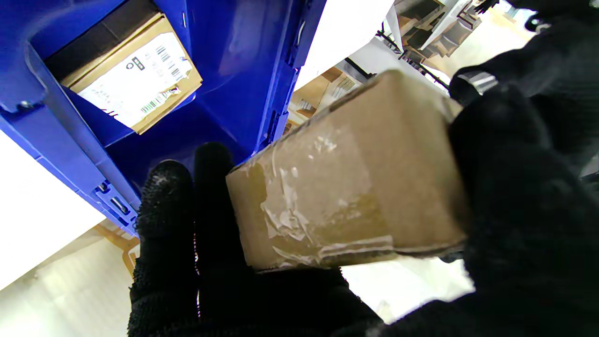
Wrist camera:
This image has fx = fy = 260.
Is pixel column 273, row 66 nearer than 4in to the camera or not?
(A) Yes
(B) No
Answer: (B)
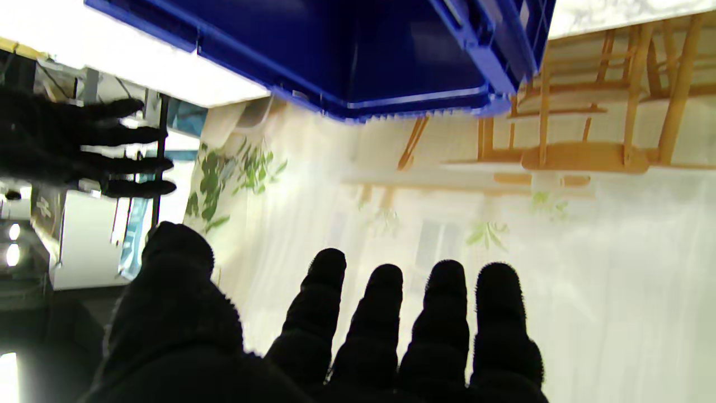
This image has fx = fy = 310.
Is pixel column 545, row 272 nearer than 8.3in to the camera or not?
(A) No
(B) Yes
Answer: (A)
